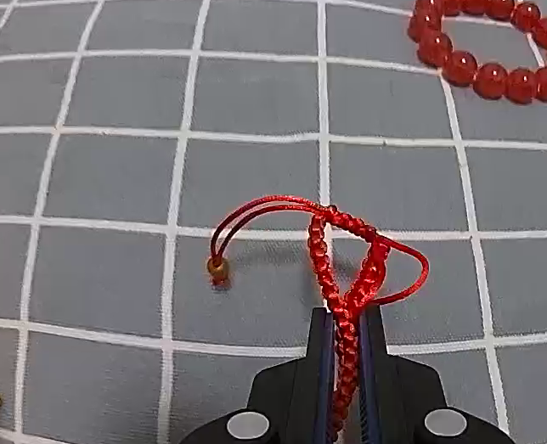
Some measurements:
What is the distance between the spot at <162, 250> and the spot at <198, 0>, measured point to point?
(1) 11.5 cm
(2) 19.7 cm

(1)

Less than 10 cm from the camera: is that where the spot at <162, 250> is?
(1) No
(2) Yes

(1)

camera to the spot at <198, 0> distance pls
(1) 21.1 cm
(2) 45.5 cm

(1)

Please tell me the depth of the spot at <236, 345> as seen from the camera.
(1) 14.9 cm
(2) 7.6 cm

(1)

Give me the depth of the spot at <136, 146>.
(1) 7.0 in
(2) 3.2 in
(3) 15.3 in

(1)

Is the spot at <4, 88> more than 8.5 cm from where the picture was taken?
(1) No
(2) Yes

(2)

